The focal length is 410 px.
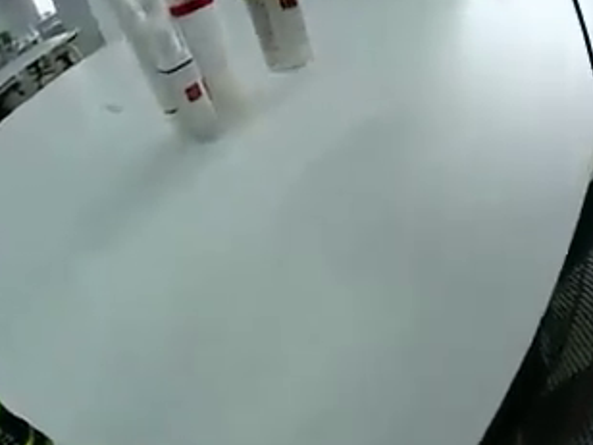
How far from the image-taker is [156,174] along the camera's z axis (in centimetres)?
36.1

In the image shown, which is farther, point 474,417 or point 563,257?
point 563,257

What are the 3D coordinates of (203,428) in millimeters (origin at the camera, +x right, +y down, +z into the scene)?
(-47, 100, 178)

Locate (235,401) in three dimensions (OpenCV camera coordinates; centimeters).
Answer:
(-3.1, 8.7, 18.5)

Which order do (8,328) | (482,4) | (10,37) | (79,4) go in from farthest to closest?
(10,37)
(79,4)
(482,4)
(8,328)

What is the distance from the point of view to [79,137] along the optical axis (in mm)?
503

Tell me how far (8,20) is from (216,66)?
538.2cm

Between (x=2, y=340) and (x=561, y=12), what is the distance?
86.4 cm

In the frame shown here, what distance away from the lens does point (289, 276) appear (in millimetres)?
235

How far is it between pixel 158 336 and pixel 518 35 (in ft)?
1.775

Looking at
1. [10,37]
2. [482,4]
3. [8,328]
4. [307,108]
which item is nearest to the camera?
[8,328]

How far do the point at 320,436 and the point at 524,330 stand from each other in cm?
11.3

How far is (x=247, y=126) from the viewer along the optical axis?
0.380 meters

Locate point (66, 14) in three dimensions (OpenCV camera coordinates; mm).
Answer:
(-1623, -1542, 2293)

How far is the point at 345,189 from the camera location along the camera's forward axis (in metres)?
0.280

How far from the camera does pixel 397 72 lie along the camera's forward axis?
0.404 metres

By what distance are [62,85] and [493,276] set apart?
3.211 feet

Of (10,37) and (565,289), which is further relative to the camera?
(10,37)

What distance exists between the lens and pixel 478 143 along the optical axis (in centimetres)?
28.9

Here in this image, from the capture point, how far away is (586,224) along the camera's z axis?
0.721 ft

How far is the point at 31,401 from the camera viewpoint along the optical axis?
211mm

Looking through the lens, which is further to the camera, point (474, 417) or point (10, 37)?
point (10, 37)

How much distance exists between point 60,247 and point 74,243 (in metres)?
0.017
